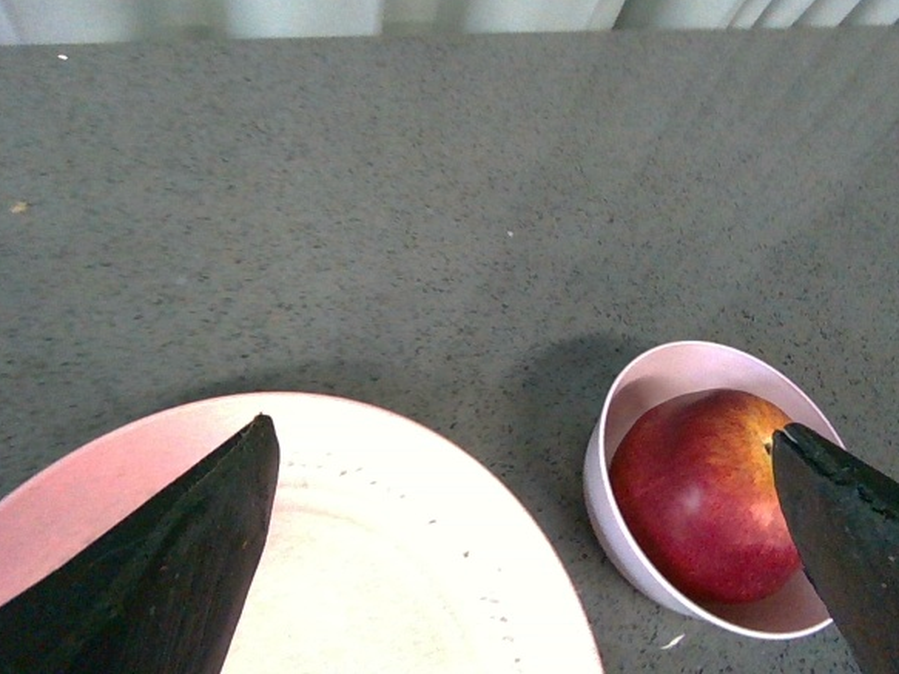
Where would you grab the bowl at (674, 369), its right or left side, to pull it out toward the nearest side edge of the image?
right
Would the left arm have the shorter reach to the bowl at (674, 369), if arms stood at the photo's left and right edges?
no
